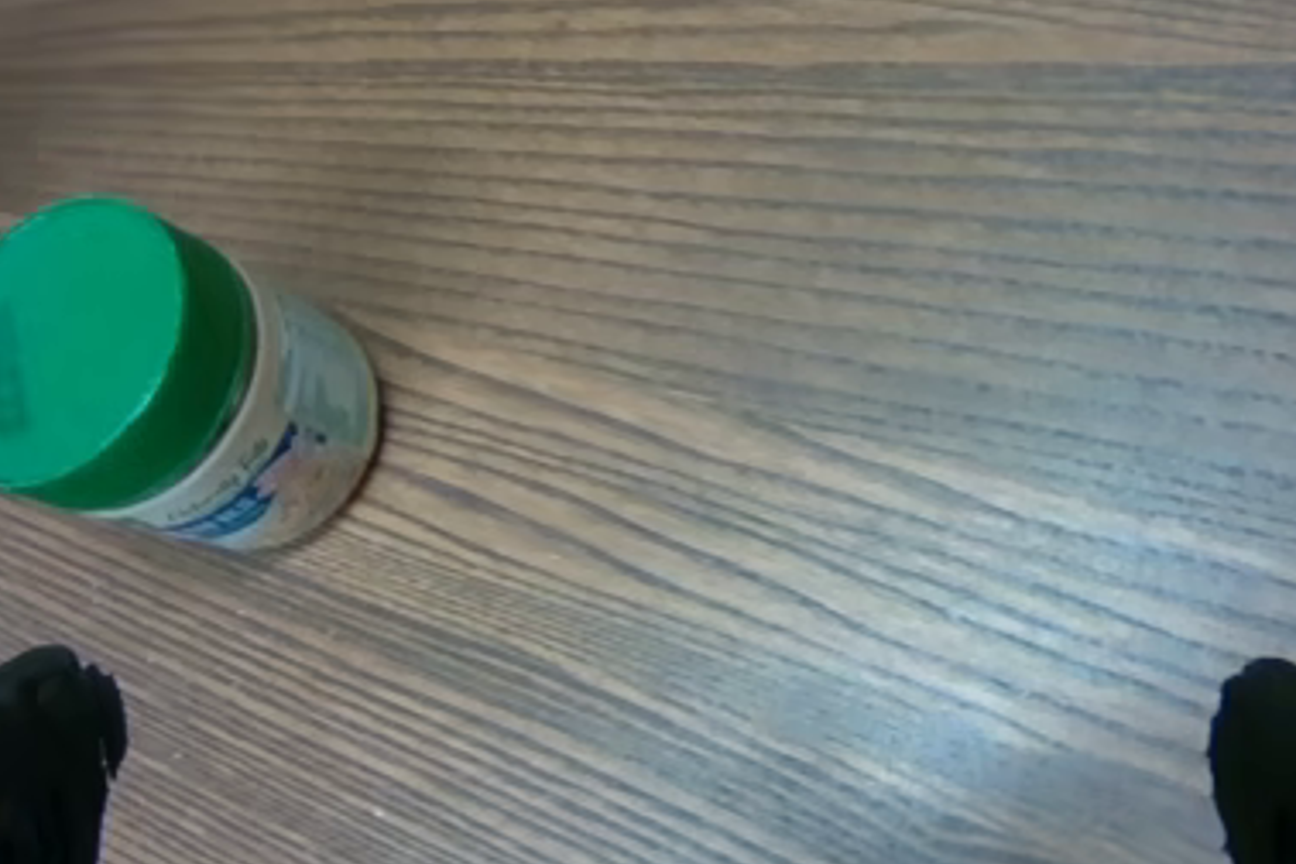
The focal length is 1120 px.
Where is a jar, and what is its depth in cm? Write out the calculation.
Location: (152, 392)
Edges: (91, 517), (221, 256)
Size in the image = sqrt((221 - 91)**2 + (517 - 256)**2) = 292 px
True size ~ 6.0 cm
Depth = focal length * true size / size in the image = 1120 * 6.0 / 292 = 23.0 cm
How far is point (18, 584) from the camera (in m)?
0.315
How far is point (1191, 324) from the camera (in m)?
0.257
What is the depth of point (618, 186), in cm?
31.1
